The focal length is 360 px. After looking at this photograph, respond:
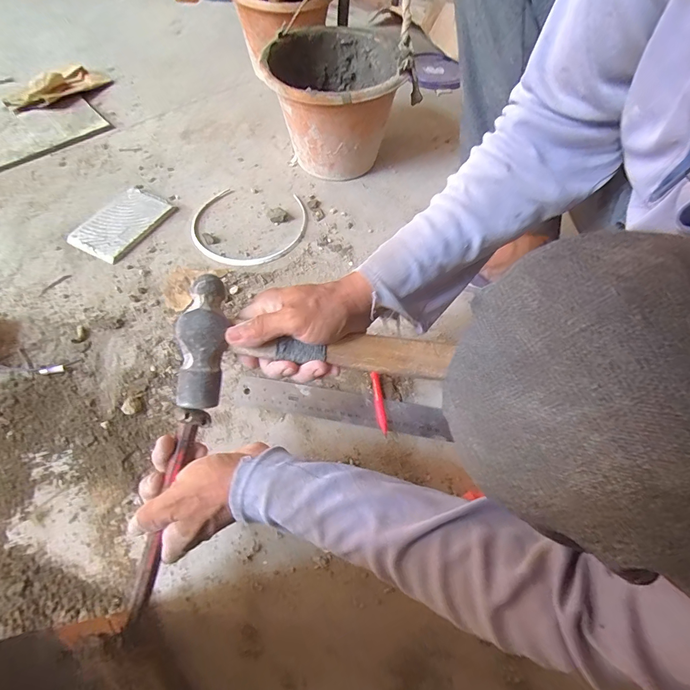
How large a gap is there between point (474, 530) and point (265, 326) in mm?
209

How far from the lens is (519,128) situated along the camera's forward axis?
29.0cm

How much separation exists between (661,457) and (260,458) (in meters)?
0.242

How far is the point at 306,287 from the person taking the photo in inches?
12.23

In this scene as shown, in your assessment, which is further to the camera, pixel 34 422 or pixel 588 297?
pixel 34 422

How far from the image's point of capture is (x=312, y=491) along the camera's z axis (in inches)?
10.35

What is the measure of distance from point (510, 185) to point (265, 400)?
1.160 ft

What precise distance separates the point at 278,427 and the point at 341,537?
0.224 meters

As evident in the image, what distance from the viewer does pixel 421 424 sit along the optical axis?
0.460m

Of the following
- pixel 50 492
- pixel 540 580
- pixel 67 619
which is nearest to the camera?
pixel 540 580

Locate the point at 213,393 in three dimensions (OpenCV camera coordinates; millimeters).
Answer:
(-109, 40, 301)

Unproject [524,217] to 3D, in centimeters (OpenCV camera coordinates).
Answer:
(15.8, -11.3, 32.2)

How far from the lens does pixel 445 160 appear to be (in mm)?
722

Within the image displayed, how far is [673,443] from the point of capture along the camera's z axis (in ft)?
0.312

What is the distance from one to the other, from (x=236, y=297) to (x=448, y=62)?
853 mm

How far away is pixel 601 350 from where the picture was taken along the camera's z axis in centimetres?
10.1

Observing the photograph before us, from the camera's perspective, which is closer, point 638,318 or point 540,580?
point 638,318

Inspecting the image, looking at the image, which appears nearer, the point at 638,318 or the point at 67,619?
the point at 638,318

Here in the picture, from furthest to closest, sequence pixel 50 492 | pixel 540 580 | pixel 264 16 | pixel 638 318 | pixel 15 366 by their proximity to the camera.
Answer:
1. pixel 264 16
2. pixel 15 366
3. pixel 50 492
4. pixel 540 580
5. pixel 638 318

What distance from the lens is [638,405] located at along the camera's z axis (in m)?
0.098

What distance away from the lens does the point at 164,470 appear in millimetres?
301

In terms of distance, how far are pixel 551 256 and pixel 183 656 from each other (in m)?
0.443

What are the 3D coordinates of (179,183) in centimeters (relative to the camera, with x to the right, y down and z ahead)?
(-30.2, -29.5, 66.5)
